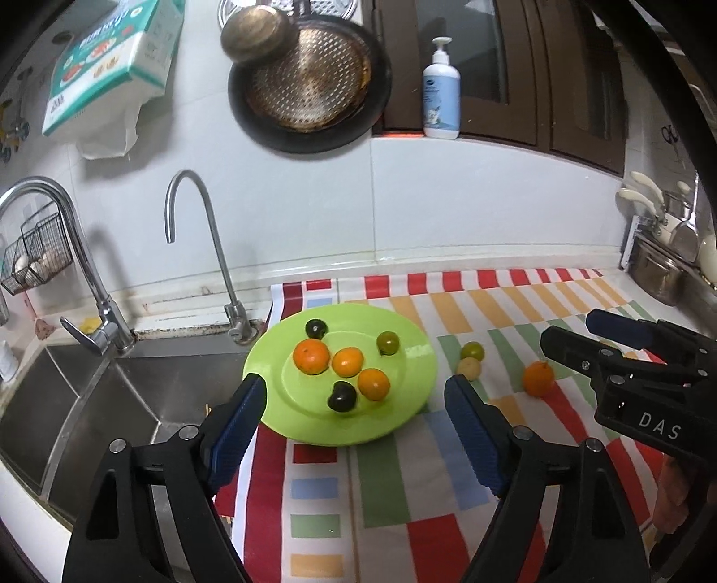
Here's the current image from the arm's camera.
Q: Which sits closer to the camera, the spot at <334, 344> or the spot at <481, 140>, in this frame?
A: The spot at <334, 344>
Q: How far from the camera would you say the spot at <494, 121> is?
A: About 39cm
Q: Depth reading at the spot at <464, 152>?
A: About 37cm
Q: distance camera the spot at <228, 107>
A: About 29cm
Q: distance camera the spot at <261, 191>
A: About 38cm
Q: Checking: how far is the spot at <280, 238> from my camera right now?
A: About 42cm
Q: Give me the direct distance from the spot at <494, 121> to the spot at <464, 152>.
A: About 14cm
